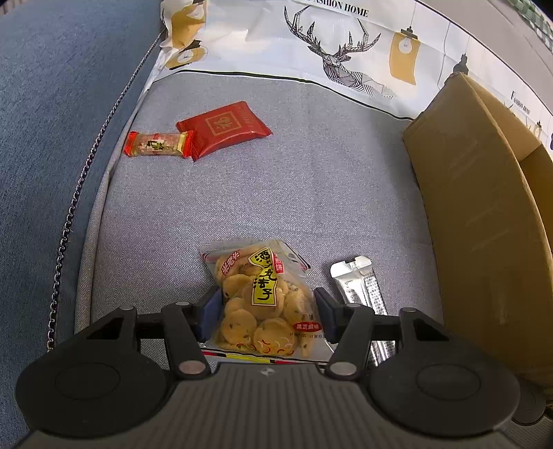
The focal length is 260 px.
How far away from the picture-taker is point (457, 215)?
20.5cm

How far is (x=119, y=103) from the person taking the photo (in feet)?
0.659

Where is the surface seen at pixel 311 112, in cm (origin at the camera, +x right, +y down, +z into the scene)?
(4.8, -13.6, 27.1)

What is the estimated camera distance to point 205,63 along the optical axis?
274mm

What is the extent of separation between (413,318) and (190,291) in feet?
0.479

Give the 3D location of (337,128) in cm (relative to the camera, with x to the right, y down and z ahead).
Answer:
(7.8, -11.8, 27.2)

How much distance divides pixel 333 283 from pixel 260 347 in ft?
0.310

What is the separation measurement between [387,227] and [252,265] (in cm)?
15.3

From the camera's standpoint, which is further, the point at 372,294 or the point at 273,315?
the point at 372,294

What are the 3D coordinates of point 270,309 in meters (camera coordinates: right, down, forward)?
(0.000, 0.041, 0.131)

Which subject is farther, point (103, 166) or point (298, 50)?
point (298, 50)

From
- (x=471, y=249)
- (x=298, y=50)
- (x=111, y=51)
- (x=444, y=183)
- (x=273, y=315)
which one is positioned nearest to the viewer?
(x=273, y=315)

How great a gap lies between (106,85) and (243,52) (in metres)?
0.219

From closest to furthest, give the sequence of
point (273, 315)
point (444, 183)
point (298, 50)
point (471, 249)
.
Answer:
1. point (273, 315)
2. point (471, 249)
3. point (444, 183)
4. point (298, 50)

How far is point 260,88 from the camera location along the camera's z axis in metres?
0.271

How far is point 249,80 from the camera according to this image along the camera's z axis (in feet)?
0.897

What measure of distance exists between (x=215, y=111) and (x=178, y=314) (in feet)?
0.689

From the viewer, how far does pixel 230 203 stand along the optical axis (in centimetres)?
21.0

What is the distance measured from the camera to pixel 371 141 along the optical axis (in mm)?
279

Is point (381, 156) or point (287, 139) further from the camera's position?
point (381, 156)

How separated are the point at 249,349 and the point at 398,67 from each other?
52.1cm

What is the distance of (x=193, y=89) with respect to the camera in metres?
0.257

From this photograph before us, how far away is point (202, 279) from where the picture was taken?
181 millimetres
